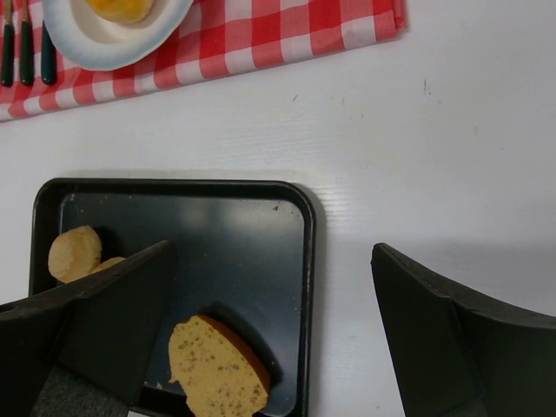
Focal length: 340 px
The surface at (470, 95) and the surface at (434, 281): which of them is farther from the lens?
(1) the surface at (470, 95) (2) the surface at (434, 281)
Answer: (1) the surface at (470, 95)
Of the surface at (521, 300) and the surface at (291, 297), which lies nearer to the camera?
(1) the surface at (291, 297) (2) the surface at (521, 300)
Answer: (2) the surface at (521, 300)
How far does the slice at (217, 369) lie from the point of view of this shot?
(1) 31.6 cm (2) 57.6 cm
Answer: (1) 31.6 cm
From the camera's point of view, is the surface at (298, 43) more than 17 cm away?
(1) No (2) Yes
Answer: (2) Yes
